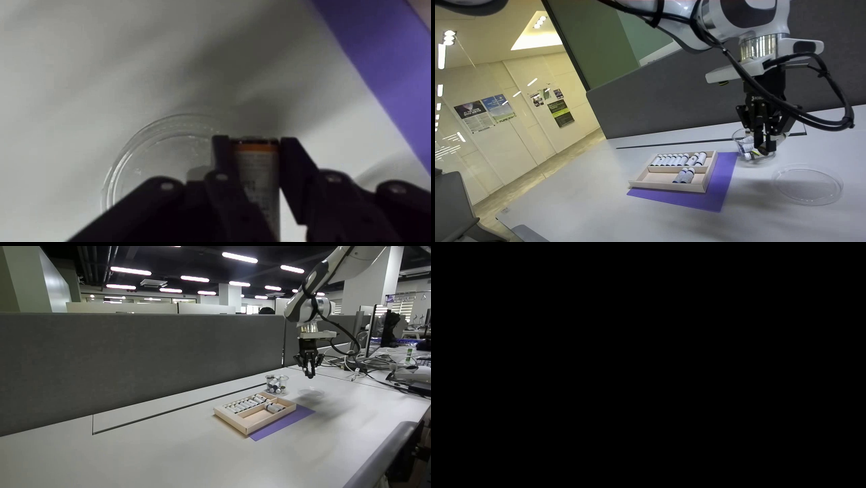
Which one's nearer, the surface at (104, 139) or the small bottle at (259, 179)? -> The small bottle at (259, 179)
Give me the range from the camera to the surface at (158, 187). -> 11.8 centimetres
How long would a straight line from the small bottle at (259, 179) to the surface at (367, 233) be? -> 7.2 centimetres
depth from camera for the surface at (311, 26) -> 28.0 centimetres
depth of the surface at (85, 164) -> 27.7 centimetres
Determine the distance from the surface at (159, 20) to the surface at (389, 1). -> 16.6 centimetres
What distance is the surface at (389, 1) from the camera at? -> 28.1 centimetres
